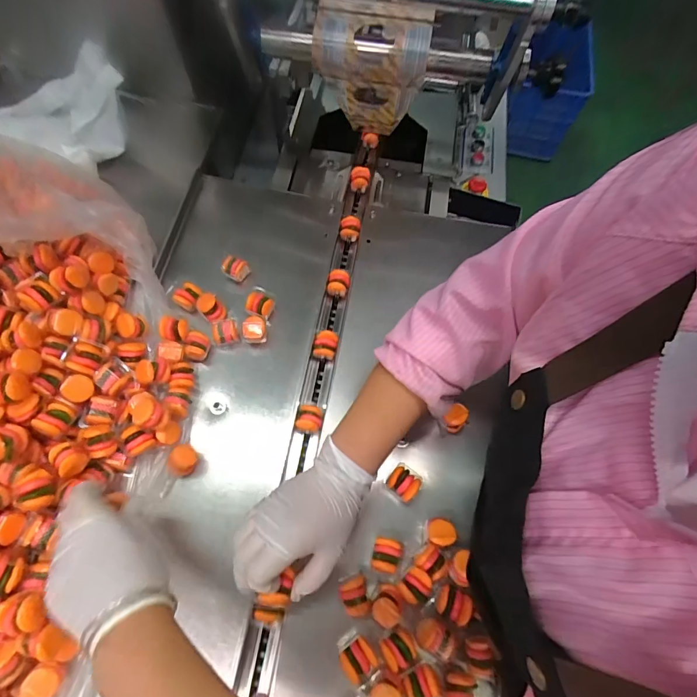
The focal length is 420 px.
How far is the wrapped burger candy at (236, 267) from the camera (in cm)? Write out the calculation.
Opposite edges: (224, 259), (247, 277)
Real span ≈ 4.2 cm
Span in pixels = √((247 − 224)² + (277 − 259)²) = 29 px
Depth = focal length × real span ÷ span in pixels = 420 × 4.2 ÷ 29 = 60.8 cm
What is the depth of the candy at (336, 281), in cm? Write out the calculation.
Opposite edges: (338, 268), (338, 298)
Real span ≈ 4.3 cm
Span in pixels = 298 − 268 = 30 px
Depth = focal length × real span ÷ span in pixels = 420 × 4.3 ÷ 30 = 60.2 cm
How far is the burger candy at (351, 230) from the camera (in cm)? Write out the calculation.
Opposite edges: (350, 214), (350, 242)
Real span ≈ 4.3 cm
Span in pixels = 242 − 214 = 28 px
Depth = focal length × real span ÷ span in pixels = 420 × 4.3 ÷ 28 = 64.5 cm
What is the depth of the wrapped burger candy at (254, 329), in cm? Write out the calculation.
Opposite edges: (254, 315), (254, 344)
Real span ≈ 3.9 cm
Span in pixels = 344 − 315 = 29 px
Depth = focal length × real span ÷ span in pixels = 420 × 3.9 ÷ 29 = 56.5 cm
